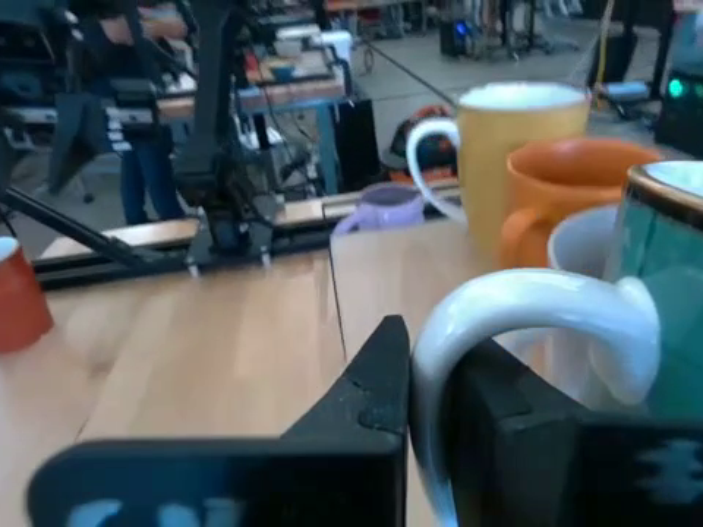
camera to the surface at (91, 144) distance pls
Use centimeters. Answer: 39.2
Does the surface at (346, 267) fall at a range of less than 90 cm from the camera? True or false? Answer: true
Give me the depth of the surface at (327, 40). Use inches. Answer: 88.4
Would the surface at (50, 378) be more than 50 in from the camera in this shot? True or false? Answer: false
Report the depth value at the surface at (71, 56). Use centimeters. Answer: 36.8
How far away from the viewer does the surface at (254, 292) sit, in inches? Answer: 26.1
